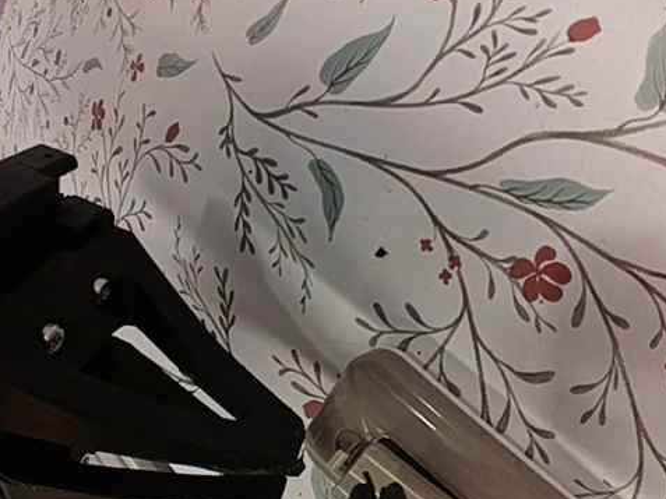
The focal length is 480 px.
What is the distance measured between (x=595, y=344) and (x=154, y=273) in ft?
0.387

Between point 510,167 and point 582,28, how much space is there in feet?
0.142

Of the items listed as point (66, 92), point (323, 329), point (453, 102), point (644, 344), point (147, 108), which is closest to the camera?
point (644, 344)

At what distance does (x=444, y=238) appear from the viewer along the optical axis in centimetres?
13.1

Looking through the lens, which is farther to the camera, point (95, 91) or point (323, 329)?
point (95, 91)

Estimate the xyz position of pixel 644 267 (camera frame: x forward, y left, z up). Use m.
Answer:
(0.099, -0.076, -0.004)

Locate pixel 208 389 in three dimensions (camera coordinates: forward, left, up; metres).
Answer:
(0.117, 0.032, -0.036)

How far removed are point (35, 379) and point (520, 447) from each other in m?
0.124

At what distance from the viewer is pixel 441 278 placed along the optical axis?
132mm

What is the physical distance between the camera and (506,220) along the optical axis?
0.120 metres

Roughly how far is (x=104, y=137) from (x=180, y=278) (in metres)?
0.104

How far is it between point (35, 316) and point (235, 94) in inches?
4.55

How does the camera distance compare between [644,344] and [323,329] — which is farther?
[323,329]

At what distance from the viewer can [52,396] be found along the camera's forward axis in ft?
0.276

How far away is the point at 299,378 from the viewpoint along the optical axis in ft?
0.544

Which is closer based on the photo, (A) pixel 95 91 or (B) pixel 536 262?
(B) pixel 536 262

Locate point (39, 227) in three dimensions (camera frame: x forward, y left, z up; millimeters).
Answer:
(105, 74, 6)

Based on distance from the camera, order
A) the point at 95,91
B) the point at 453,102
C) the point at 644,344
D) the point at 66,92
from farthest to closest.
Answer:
the point at 66,92 → the point at 95,91 → the point at 453,102 → the point at 644,344

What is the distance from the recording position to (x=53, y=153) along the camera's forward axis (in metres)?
0.119

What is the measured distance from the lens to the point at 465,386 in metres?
0.129

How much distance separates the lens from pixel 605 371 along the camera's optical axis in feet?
0.347

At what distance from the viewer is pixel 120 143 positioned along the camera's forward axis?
231 millimetres

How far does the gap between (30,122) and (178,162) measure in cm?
22.5
